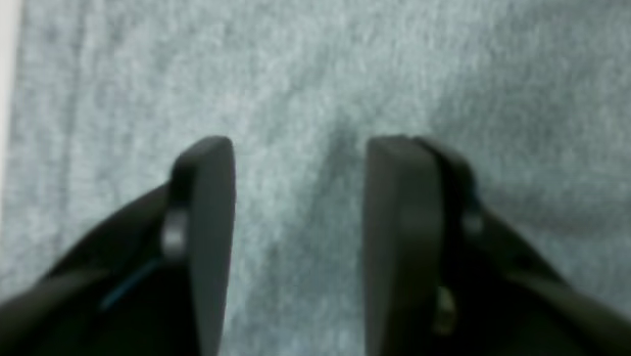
<question>Judging by depth only, is pixel x=38, y=322 nearer to the viewer than the shirt @ x=474, y=32?</question>
<answer>Yes</answer>
<question>Give me the range from the camera to pixel x=381, y=75.</question>
<answer>216 millimetres</answer>
<question>Give the 3D distance separating pixel x=335, y=3 and pixel x=459, y=35.</question>
<answer>52 millimetres</answer>
<question>For this image, determine the depth of pixel x=560, y=35.</question>
<answer>236 millimetres</answer>
<question>Depth-wise, which is further back, pixel x=125, y=154 or pixel x=520, y=330?</question>
<answer>Pixel x=125, y=154</answer>
